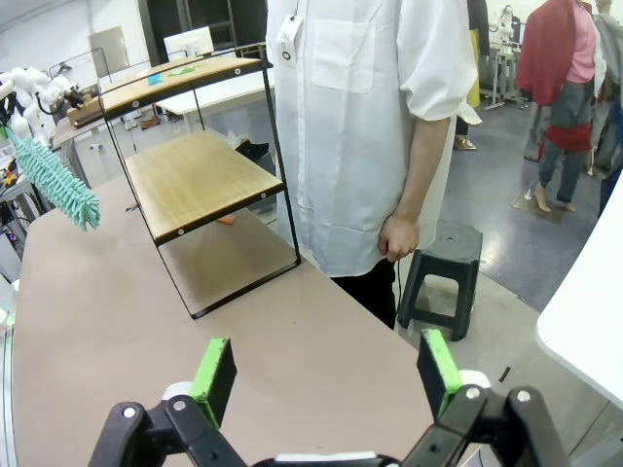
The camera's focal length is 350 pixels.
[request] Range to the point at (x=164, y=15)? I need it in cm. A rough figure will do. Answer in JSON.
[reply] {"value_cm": 543}
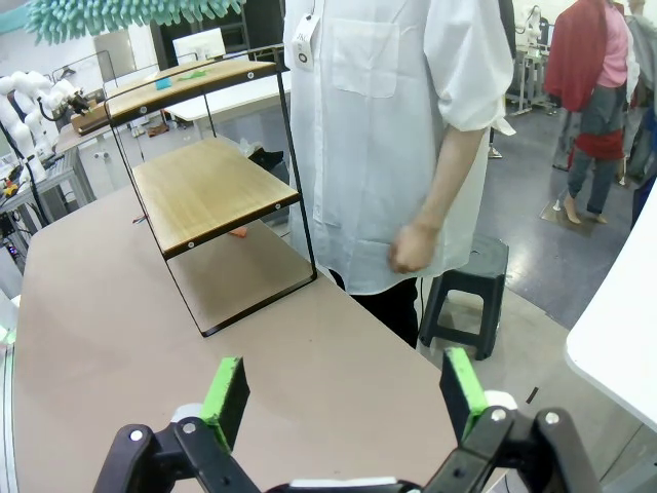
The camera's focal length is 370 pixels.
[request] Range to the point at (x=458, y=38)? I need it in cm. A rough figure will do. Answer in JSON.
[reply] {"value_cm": 45}
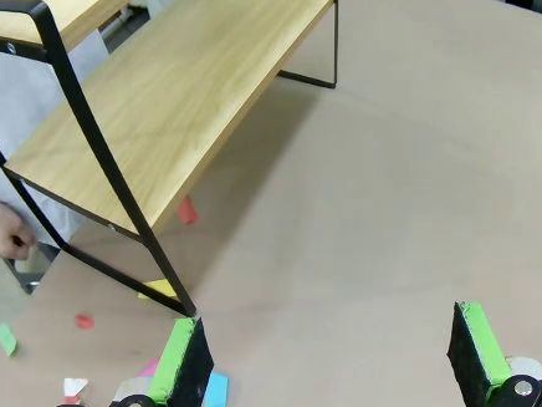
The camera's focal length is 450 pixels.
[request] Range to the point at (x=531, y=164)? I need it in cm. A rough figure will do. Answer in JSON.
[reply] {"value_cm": 55}
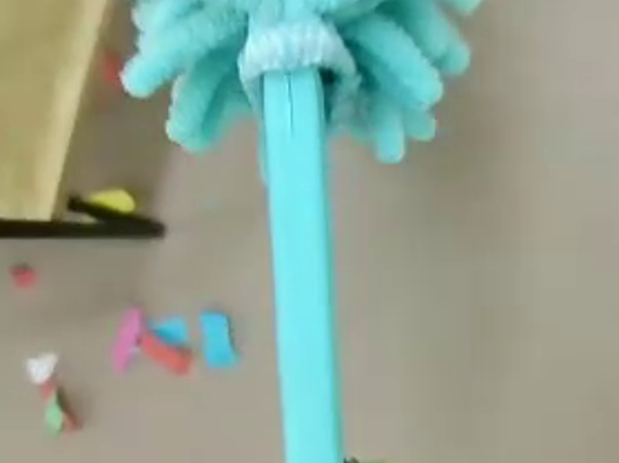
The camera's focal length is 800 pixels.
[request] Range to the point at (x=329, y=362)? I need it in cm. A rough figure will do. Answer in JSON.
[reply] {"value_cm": 13}
